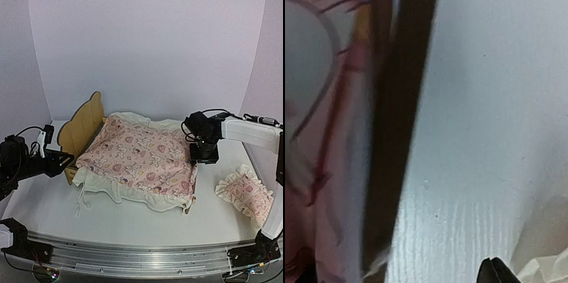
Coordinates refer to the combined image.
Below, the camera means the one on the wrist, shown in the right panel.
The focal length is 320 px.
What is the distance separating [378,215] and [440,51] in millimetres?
107

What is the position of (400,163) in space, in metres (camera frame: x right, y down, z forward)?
(-0.015, 0.013, 0.193)

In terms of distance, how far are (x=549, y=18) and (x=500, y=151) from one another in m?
0.094

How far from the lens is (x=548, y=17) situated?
0.191 metres

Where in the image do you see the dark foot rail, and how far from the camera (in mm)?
[408,74], 183 mm

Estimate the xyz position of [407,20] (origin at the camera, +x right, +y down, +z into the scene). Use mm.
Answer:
(-11, -69, 175)

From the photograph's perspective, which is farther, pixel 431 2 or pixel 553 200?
pixel 553 200

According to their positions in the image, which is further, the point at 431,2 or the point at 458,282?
the point at 458,282

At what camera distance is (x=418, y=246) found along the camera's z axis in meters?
0.205

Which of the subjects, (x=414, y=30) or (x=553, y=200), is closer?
(x=414, y=30)

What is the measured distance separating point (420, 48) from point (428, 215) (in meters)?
0.103

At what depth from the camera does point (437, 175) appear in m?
0.199

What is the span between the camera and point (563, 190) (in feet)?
0.697

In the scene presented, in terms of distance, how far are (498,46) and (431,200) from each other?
0.105 m

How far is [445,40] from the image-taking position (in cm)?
18.5

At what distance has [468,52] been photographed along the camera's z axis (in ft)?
0.618

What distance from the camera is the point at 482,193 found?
8.04 inches

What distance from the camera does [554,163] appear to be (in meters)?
0.208
